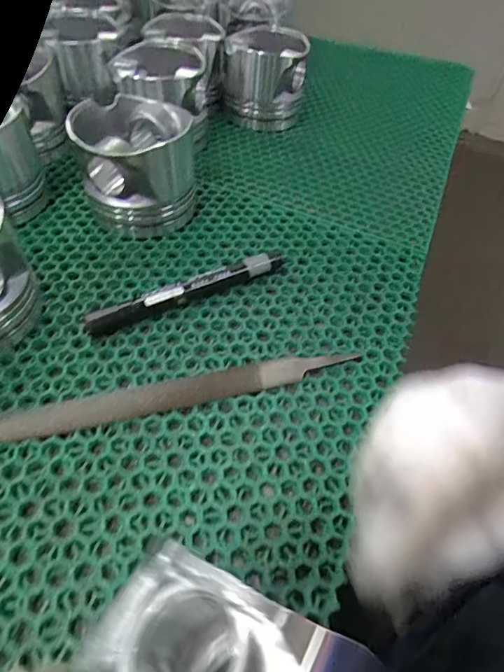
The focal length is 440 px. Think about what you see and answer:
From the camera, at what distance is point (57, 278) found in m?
0.314

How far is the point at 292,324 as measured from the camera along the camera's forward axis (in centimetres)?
30.5

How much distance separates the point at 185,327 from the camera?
0.295m

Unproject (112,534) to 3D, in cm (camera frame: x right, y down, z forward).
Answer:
(-6.9, 9.7, 21.4)

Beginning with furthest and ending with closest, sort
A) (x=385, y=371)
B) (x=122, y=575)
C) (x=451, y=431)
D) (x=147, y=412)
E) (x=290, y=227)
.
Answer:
(x=290, y=227) → (x=385, y=371) → (x=147, y=412) → (x=122, y=575) → (x=451, y=431)

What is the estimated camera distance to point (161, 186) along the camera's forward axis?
33.6 cm

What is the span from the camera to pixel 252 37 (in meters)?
0.456

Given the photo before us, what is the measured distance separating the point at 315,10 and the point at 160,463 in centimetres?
56.1

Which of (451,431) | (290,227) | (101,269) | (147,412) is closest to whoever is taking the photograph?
(451,431)

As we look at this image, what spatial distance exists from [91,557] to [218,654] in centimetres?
11.9

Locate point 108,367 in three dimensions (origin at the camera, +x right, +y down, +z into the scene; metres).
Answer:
(-0.089, 0.019, 0.271)

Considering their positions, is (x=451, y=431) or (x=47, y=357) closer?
(x=451, y=431)

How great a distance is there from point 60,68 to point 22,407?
356 mm

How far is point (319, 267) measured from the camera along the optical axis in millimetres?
341

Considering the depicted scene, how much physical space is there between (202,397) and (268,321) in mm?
75

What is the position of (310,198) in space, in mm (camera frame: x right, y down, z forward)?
(54, -128, 405)

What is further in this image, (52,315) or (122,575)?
(52,315)

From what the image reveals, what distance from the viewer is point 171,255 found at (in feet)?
1.105

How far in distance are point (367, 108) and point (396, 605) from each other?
534 mm

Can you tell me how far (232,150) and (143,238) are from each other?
159 mm

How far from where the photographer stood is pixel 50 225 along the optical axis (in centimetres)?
35.0

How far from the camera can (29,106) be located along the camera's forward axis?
360mm

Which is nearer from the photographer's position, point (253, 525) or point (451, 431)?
point (451, 431)
